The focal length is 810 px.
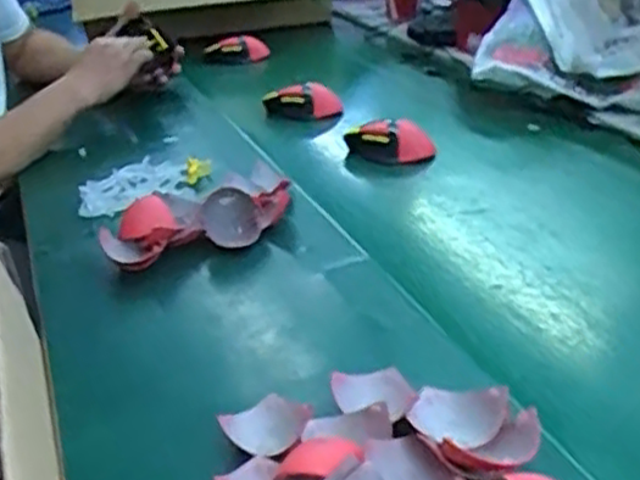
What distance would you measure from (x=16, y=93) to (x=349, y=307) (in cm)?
88.6

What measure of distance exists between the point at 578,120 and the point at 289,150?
377mm

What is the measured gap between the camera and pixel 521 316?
659mm

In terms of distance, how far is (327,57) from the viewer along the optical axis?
155.1 centimetres

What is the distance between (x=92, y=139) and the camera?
108.2cm

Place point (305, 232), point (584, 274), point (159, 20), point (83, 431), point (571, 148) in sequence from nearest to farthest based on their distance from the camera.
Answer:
1. point (83, 431)
2. point (584, 274)
3. point (305, 232)
4. point (571, 148)
5. point (159, 20)

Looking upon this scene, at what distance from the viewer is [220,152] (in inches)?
43.51

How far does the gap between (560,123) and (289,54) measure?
60.0 centimetres

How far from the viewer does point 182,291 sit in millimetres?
740

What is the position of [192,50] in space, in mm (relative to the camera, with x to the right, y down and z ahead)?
(-206, -305, 1300)

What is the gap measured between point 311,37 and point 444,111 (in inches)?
15.92

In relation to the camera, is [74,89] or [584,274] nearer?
[584,274]

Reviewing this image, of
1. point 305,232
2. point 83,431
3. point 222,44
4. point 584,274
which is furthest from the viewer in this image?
point 222,44

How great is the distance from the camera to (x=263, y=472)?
1.671 feet

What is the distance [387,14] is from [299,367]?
1.095 m

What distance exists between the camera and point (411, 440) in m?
0.515

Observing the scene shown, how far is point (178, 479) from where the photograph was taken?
511mm

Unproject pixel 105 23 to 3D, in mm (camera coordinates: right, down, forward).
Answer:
(-342, -346, 1283)

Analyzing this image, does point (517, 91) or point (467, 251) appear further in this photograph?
point (517, 91)

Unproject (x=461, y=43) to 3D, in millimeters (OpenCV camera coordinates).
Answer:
(219, -305, 1273)

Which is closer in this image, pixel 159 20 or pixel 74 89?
pixel 74 89

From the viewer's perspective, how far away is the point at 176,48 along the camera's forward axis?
4.096 feet

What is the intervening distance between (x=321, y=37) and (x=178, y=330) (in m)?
1.008
